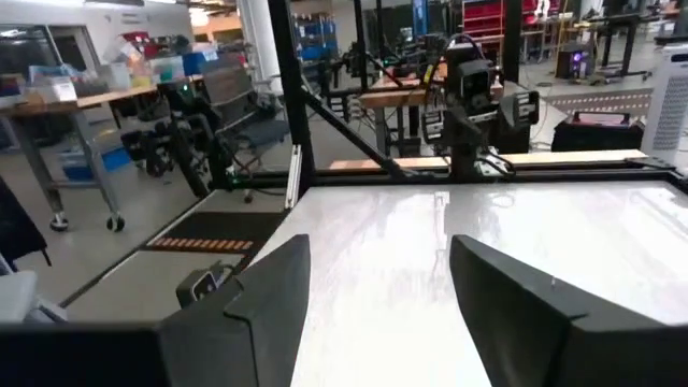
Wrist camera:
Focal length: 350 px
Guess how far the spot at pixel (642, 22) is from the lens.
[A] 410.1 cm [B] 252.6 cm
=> [A] 410.1 cm
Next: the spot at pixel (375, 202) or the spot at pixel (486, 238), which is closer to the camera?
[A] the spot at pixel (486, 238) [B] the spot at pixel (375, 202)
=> [A] the spot at pixel (486, 238)
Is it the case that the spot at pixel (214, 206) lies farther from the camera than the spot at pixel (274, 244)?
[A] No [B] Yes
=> [B] Yes
